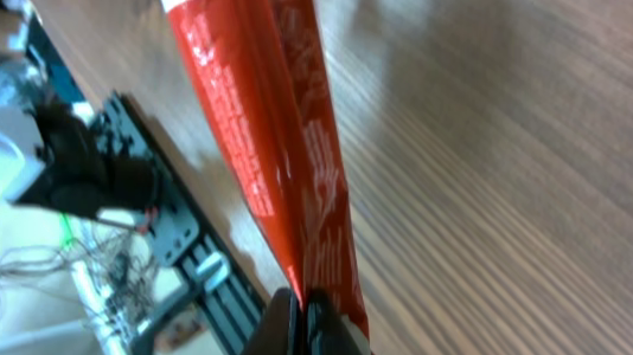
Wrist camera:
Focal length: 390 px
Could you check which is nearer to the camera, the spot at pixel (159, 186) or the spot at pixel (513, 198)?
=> spot at pixel (513, 198)
